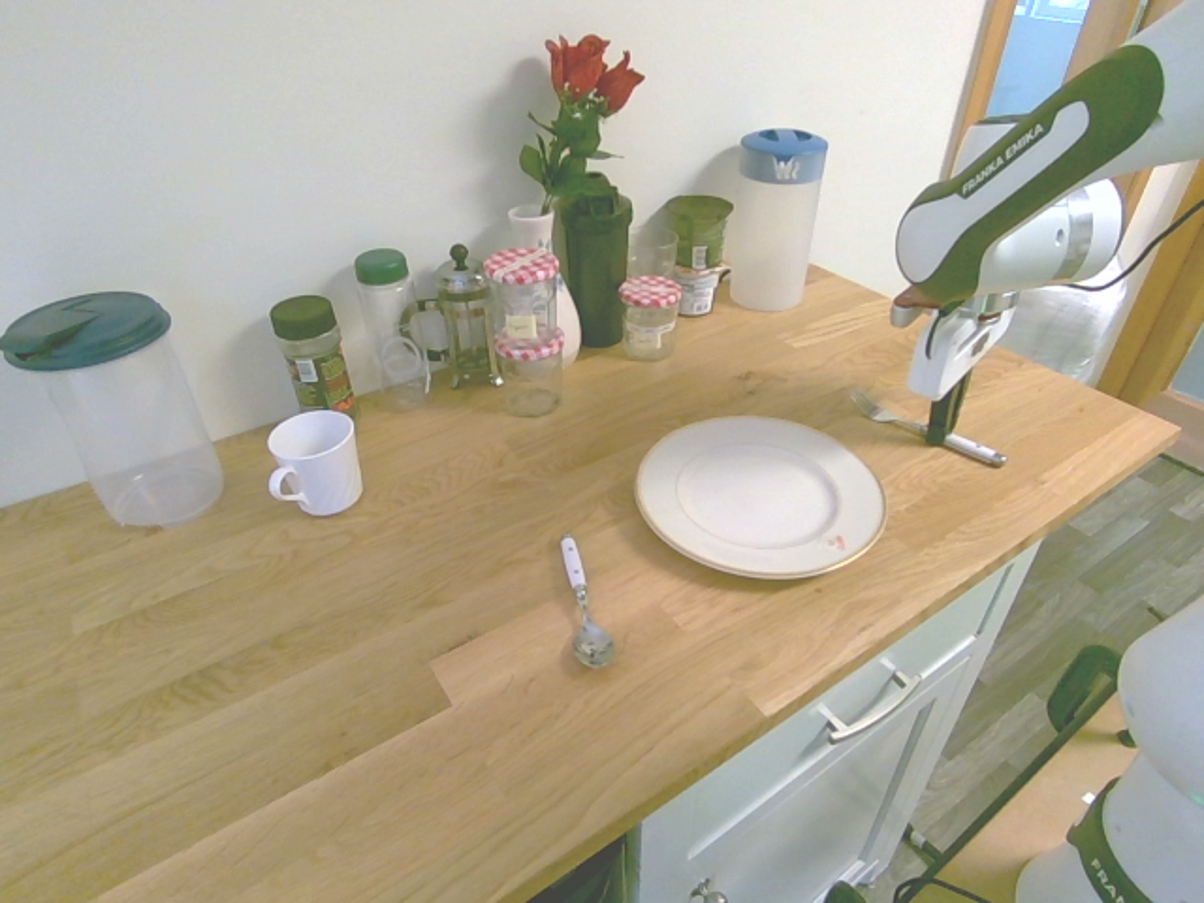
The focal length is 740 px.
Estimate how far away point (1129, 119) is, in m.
0.44
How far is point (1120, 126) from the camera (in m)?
0.45
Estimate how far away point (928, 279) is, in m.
0.62
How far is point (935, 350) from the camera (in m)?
0.72
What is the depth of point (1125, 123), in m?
0.44
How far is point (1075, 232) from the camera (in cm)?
59.3
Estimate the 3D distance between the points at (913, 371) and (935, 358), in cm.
2.6
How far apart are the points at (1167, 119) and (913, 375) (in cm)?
33.1
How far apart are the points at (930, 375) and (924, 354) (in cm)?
2.3
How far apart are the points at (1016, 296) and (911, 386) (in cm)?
13.1
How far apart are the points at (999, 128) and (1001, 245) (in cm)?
14.4
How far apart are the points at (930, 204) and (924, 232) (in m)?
0.02
